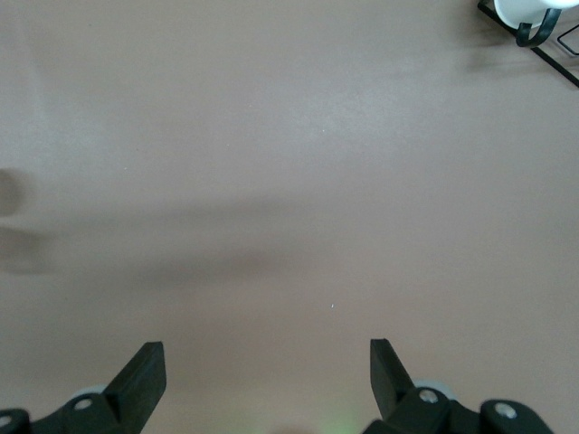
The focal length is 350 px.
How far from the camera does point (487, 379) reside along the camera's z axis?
66.4 cm

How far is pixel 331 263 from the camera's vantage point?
0.63 metres

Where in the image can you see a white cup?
[529, 10]

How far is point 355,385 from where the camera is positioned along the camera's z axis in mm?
672

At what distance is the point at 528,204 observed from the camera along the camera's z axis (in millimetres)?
601

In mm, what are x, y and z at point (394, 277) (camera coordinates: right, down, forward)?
(186, 106, 630)

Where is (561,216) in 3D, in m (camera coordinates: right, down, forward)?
(0.469, -0.003, 0.603)

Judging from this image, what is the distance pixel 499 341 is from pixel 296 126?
1.790 ft

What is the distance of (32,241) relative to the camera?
2.071 feet

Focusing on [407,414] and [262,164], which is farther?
[262,164]

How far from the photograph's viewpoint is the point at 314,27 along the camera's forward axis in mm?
557

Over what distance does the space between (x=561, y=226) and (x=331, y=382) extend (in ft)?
1.65

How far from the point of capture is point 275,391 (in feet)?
2.22

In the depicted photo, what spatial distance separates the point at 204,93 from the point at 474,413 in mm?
580

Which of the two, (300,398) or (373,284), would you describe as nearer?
(373,284)

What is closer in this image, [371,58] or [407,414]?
[407,414]

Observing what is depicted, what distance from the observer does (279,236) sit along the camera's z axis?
622 millimetres

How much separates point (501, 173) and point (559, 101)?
0.14 metres
